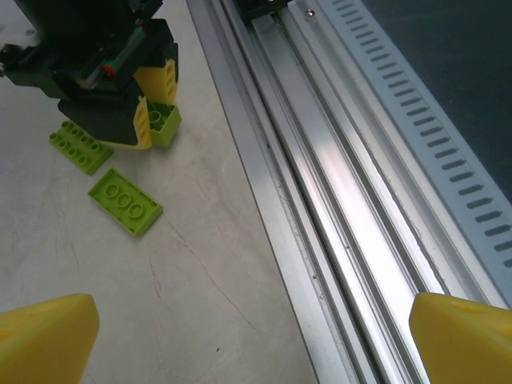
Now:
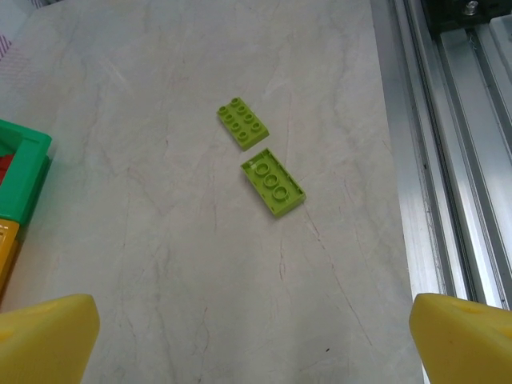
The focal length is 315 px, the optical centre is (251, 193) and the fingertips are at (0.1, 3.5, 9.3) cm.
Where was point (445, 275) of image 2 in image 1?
[304, 240]
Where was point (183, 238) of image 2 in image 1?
[43, 290]
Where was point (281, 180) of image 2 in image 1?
[134, 197]
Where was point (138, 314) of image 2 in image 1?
out of view
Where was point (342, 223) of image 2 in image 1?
[203, 223]
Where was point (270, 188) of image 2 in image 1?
[125, 208]
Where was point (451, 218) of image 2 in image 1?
[297, 188]
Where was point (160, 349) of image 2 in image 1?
out of view
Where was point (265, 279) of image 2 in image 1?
[142, 303]
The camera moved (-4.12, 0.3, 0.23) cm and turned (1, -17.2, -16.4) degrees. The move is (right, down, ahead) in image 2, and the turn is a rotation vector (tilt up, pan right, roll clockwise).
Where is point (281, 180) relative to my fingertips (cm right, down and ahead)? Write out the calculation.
In image 1: (134, 197)
Lens distortion: small
Without the rotation = (134, 197) rotated by (-1, 17.2, 16.4) degrees = (235, 184)
Shift in x = 235 − 281 = -46 px
Pixels from centre = 235 − 251 = -16 px
Depth = (focal length × move right − pixels from centre × move ahead) / shift = (315 × (-4.12) − (-16) × 0.23) / (-46) = (-1297.8 − (-3.68)) / (-46) = -1294.12 / (-46) = 28.1 cm
Right of the camera = (x − centre x) × depth / focal length = (281 − 251) × 28.1 / 315 = 2.7 cm
Down from the camera = (y − centre y) × depth / focal length = (180 − 193) × 28.1 / 315 = -1.2 cm
Offset = (right, down, depth) − fingertips = (2.7, -1.2, 28.1) − (0.1, 3.5, 9.3) = (2.6, -4.7, 18.8) cm
Would the fingertips close on that exact spot? no
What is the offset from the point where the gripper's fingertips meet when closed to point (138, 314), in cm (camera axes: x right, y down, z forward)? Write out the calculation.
In image 1: out of view, so can't triangulate
Depth ≈ 27.1 cm
Right of the camera = (x − centre x) × depth / focal length = (138 − 251) × 27.1 / 315 = -9.7 cm
Down from the camera = (y − centre y) × depth / focal length = (314 − 193) × 27.1 / 315 = 10.4 cm
Offset = (right, down, depth) − fingertips = (-9.7, 10.4, 27.1) − (0.1, 3.5, 9.3) = (-9.8, 6.9, 17.8) cm
Would the fingertips close on that exact spot? no
